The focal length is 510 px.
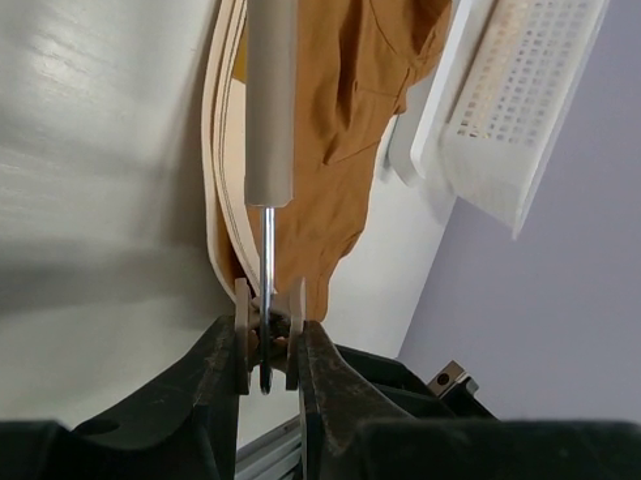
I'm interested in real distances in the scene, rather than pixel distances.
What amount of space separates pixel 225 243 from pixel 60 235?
0.280ft

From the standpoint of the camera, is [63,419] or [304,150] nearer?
[63,419]

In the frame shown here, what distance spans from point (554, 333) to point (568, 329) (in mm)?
21

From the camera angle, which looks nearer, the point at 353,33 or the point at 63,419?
the point at 63,419

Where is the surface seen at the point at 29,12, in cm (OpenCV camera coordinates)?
(-7.1, -5.6, 12.3)

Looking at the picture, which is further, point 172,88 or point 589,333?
point 589,333

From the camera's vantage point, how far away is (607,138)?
796 mm

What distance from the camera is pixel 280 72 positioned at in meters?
0.12

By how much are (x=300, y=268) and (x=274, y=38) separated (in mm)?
190

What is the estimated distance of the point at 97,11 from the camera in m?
0.14

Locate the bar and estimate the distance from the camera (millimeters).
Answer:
(270, 81), 119 millimeters

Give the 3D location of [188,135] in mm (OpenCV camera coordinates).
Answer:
(-50, -39, 191)

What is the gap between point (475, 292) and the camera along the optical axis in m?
0.83

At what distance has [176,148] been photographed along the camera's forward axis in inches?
7.38

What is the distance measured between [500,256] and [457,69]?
1.237 feet

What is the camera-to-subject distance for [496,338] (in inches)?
32.15

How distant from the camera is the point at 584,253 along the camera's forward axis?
0.79 metres

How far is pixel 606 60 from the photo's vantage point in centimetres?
81.0
